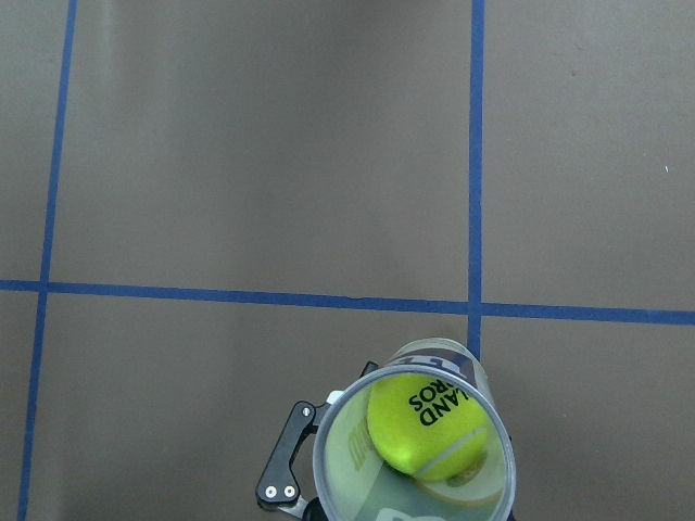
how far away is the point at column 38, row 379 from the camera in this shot 476 millimetres.
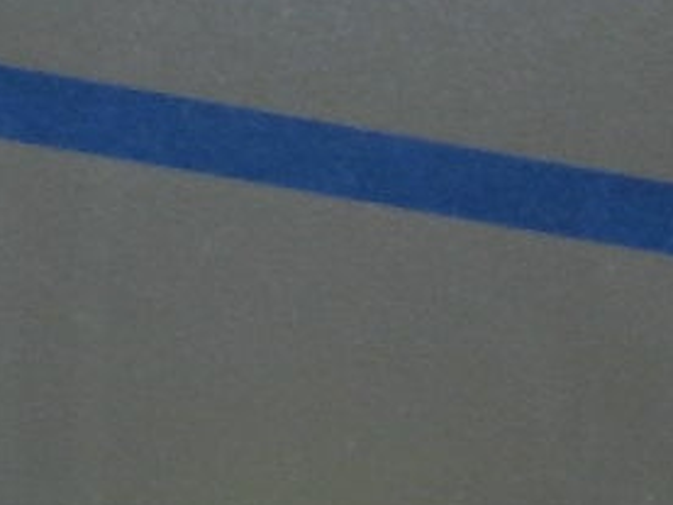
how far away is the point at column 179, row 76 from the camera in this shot 157 millimetres.
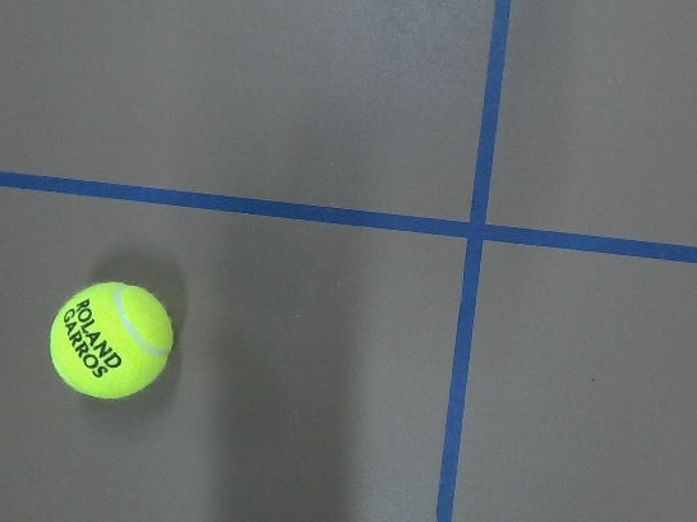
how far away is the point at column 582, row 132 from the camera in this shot 372 millimetres.
